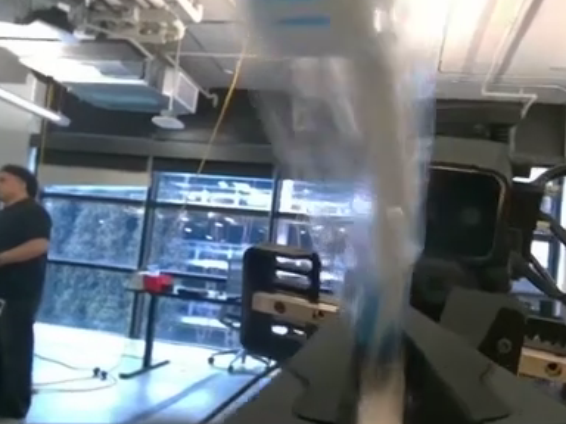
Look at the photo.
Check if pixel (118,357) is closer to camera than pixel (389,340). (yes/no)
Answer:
no
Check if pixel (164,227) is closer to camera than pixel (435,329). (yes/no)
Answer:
no
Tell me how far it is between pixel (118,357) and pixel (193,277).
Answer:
around 1.02 m
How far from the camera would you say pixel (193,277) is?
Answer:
around 4.96 m
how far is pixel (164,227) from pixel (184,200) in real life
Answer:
around 0.35 m
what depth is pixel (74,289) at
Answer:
around 5.25 m
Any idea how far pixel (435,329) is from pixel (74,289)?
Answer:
around 5.68 m
